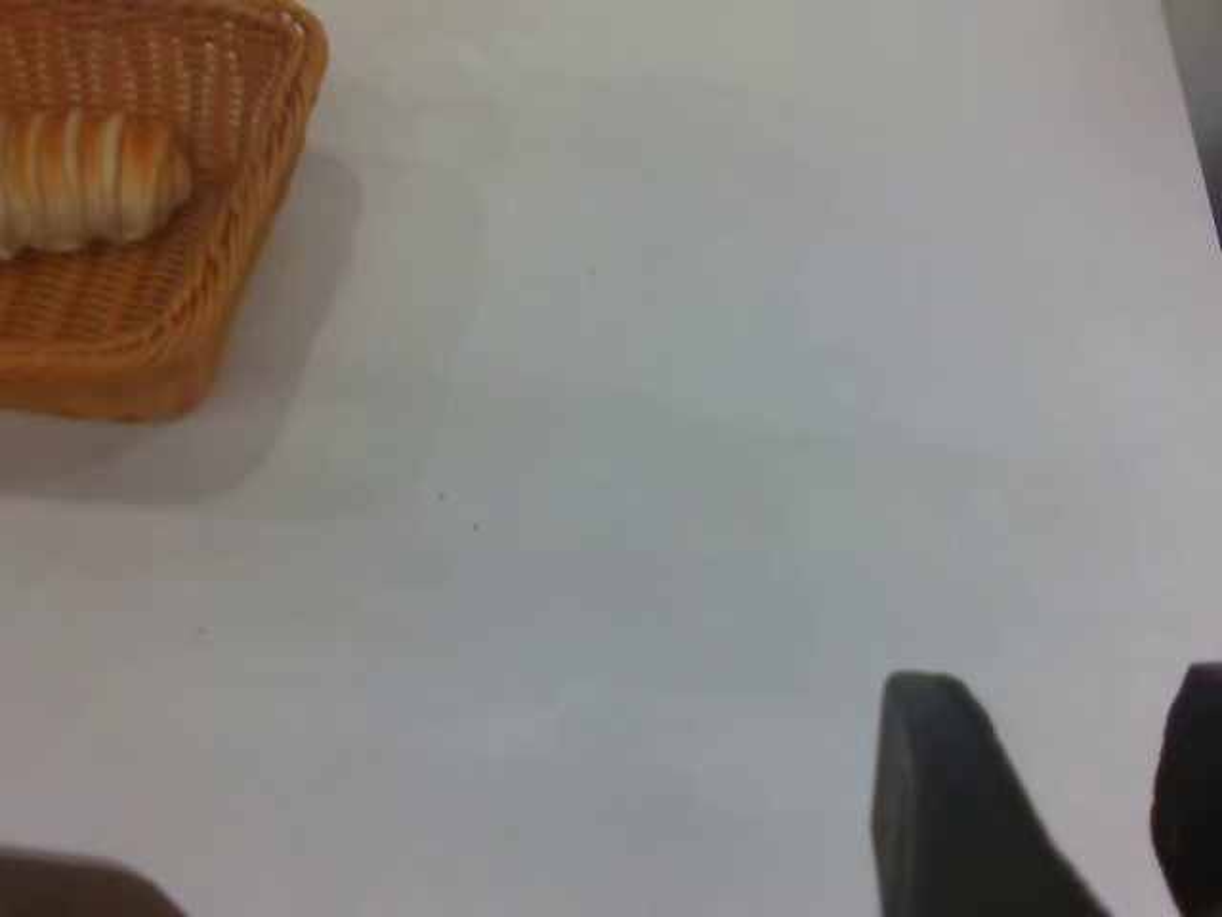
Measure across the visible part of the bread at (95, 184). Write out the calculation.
Actual size ≈ 5.1 cm
Edges: (93, 116), (97, 239)
Apparent size = √((97 − 93)² + (239 − 116)²) = 123 px
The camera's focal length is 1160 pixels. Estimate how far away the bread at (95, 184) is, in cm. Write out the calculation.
Depth = focal length × actual size ÷ apparent size = 1160 × 5.1 ÷ 123 = 48.1 cm
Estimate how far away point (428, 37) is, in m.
0.616
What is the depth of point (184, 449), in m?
0.478
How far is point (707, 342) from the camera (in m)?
0.526
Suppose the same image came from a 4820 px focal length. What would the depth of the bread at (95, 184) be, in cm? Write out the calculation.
Depth = focal length × actual size ÷ apparent size = 4820 × 5.1 ÷ 123 = 199.9 cm
